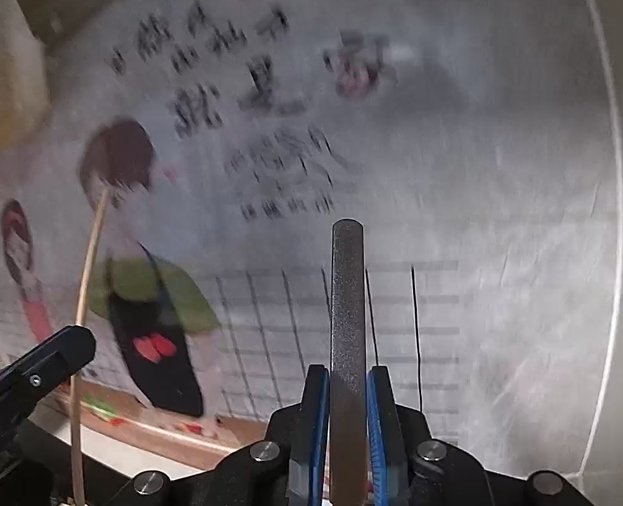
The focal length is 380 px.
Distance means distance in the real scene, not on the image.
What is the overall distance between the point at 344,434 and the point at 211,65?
1.147 ft

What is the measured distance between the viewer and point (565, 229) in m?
0.25

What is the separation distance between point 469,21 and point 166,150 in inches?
12.53

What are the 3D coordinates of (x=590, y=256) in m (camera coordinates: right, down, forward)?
(0.225, -0.001, 0.249)

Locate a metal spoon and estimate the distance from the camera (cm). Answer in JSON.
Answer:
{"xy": [347, 354], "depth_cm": 12.4}

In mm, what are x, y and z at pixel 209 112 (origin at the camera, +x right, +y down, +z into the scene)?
(-103, -139, 351)

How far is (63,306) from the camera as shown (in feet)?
1.85

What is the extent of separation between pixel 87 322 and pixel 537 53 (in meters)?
0.68

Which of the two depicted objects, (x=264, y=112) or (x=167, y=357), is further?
(x=167, y=357)

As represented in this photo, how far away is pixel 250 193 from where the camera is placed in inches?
13.99

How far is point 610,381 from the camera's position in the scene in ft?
0.82

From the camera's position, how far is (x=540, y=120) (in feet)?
0.79

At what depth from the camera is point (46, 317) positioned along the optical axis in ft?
2.01

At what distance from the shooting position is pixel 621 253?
23.5cm

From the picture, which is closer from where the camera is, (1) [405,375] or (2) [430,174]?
(2) [430,174]

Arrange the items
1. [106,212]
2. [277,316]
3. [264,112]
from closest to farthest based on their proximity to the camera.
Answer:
[264,112]
[277,316]
[106,212]

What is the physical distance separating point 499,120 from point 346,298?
213 mm

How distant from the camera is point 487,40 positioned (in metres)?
0.24
